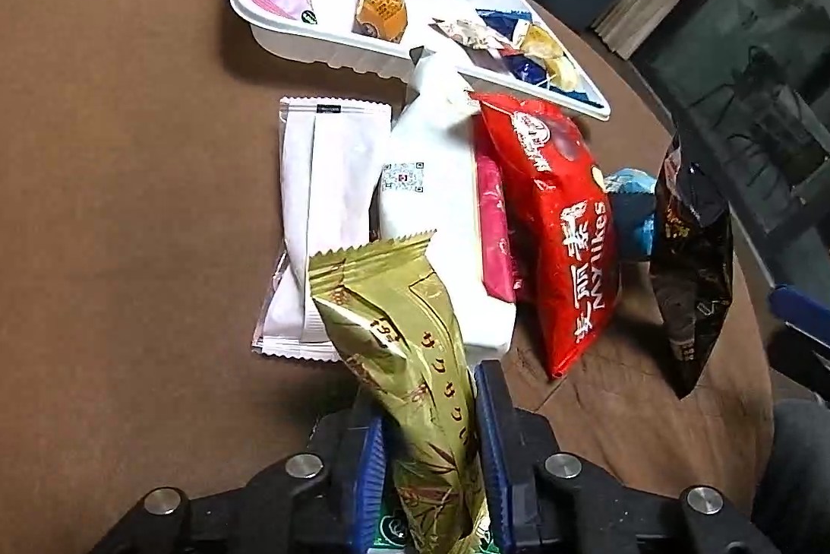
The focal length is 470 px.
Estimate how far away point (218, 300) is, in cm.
15.1
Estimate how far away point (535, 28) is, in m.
0.36
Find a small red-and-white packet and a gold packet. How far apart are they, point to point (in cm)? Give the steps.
Small red-and-white packet: pixel (550, 172), depth ≈ 19.0 cm
Gold packet: pixel (380, 299), depth ≈ 9.9 cm
Offset across the image ≈ 7.4 cm
Depth offset = 19.0 - 9.9 = 9.1 cm
Distance = √(offset across the image² + depth offset²) = √(7.4² + 9.1²) = 11.7 cm
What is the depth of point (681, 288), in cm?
21.3
